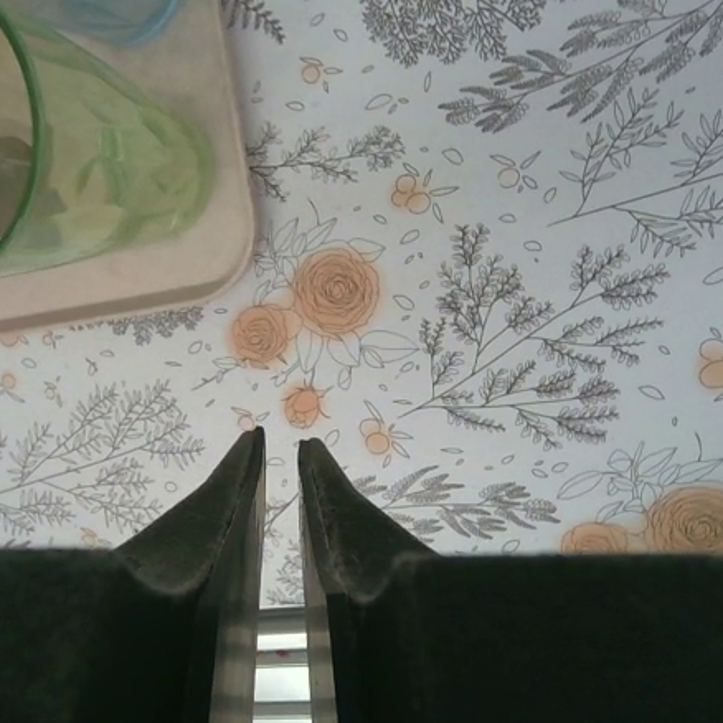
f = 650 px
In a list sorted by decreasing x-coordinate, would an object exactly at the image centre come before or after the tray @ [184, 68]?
before
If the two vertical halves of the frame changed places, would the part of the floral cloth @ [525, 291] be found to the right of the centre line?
no
